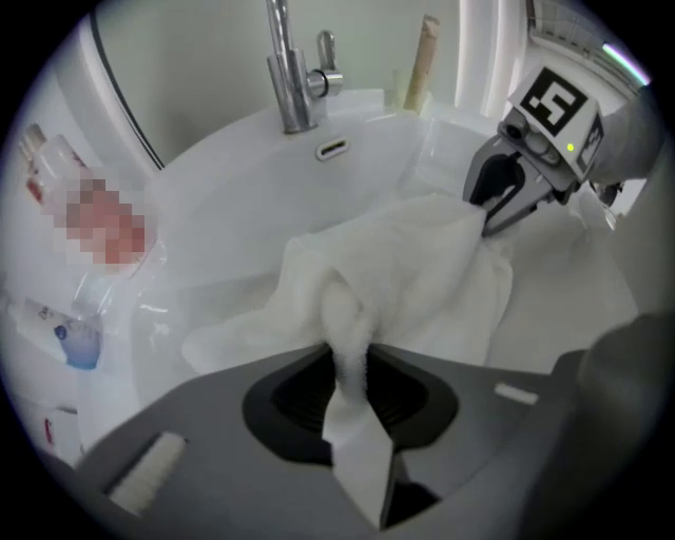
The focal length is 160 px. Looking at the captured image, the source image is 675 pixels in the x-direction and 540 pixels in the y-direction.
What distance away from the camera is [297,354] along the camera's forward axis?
0.264ft

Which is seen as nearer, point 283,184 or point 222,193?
point 222,193

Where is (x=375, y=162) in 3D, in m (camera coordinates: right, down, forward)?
(0.056, -0.167, 0.222)

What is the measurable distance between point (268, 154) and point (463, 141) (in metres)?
0.375

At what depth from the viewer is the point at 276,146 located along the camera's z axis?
6.08 inches

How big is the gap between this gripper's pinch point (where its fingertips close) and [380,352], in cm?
3.1

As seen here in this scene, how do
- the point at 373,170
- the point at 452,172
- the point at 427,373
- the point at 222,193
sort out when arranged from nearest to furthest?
the point at 427,373 → the point at 222,193 → the point at 373,170 → the point at 452,172

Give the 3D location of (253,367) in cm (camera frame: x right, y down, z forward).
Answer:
(-4.2, 4.8, 6.2)

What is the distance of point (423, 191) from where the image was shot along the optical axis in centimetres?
26.6

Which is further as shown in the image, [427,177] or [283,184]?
[427,177]

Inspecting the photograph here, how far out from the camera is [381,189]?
0.252 m

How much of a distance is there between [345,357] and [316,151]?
213 millimetres

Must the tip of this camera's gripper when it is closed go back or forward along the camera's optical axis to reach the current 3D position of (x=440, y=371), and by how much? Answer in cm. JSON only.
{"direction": "back", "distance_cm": 5.4}

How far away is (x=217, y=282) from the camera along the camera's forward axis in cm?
15.3

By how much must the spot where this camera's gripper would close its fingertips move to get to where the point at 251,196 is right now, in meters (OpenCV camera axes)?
(-0.102, -0.128, 0.036)

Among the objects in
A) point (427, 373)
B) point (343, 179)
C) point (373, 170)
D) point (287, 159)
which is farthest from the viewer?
point (373, 170)

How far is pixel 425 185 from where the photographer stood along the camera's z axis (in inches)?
10.81

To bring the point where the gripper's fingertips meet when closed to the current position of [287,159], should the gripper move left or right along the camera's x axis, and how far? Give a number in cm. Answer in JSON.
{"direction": "left", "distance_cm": 6.7}

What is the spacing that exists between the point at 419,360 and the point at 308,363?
5.7cm

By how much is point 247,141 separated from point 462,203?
28.9 centimetres

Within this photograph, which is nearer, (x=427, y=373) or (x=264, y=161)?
(x=427, y=373)

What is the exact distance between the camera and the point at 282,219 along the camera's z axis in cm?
17.8

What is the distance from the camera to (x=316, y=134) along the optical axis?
164mm

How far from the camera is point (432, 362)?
6.4 centimetres

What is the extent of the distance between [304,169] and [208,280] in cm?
16.8

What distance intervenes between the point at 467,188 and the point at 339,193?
0.566 ft

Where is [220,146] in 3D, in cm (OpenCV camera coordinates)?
(-16.0, -16.2, 14.9)
